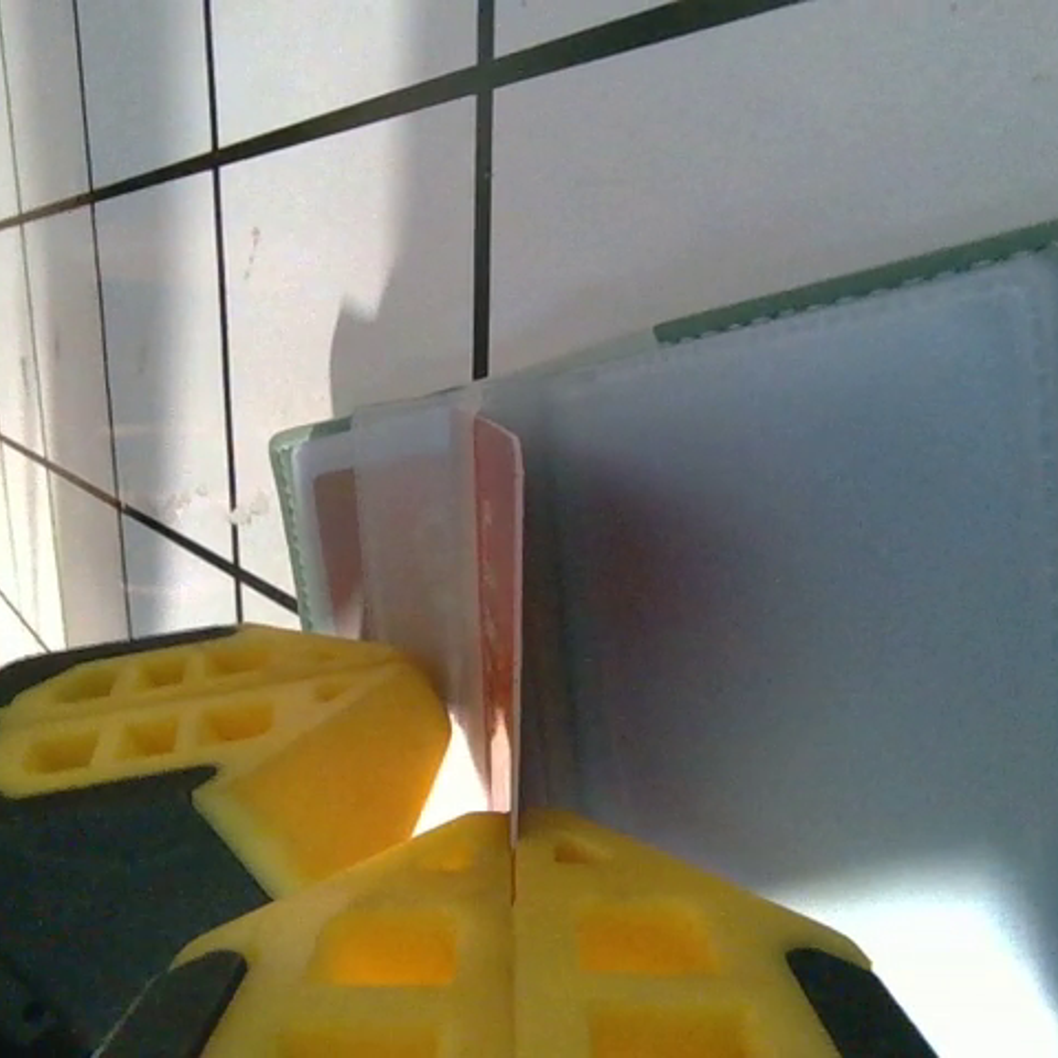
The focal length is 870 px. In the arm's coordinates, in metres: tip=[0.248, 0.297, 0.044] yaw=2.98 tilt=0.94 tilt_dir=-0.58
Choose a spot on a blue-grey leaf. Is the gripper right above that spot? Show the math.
Blue-grey leaf: at (823, 618)
Where the gripper would land: (685, 786)
Offset right in the picture ≈ 0.019 m
Offset up in the picture ≈ 0.025 m
Picture right, in the arm's axes = (cos(yaw), sin(yaw)) = (cos(2.98), sin(2.98)) = (-0.987, 0.161)
Picture up, in the arm's axes = (-sin(yaw), cos(yaw)) = (-0.161, -0.987)
Move = offset right * picture right + offset up * picture up = 0.019 * (-0.987, 0.161) + 0.025 * (-0.161, -0.987) = (-0.023, -0.022) m
New position = tip + move = (0.248, 0.297) + (-0.023, -0.022) = (0.225, 0.275) m
Length of the move = sqrt((-0.023)^2 + (-0.022)^2) = 0.032 m
Lined up (within 0.02 m)? 0.032 >= 0.02, so no
